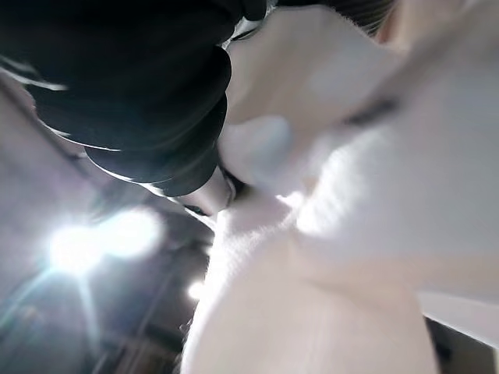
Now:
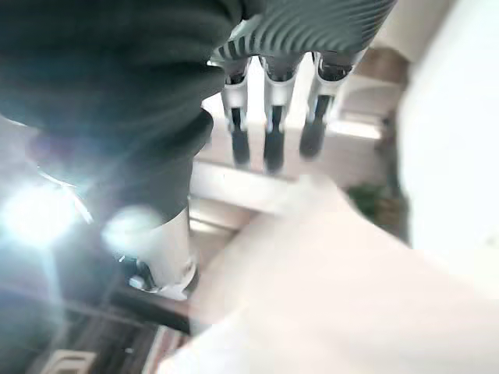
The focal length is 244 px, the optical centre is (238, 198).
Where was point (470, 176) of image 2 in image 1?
out of view
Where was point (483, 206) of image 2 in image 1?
out of view
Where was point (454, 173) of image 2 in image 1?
out of view
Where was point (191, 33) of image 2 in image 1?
on the gripper
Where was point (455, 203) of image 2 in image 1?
out of view
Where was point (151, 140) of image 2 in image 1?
moved
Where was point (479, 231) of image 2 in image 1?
out of view
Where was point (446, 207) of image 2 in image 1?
out of view
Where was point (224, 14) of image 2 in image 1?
on the gripper
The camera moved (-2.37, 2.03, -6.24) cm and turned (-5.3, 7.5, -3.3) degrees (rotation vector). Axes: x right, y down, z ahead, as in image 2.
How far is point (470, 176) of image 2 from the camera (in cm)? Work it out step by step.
In image 1: out of view, so can't triangulate
Depth ≈ 73.7 cm
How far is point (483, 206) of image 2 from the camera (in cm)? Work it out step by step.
In image 1: out of view, so can't triangulate
Depth ≈ 65.3 cm
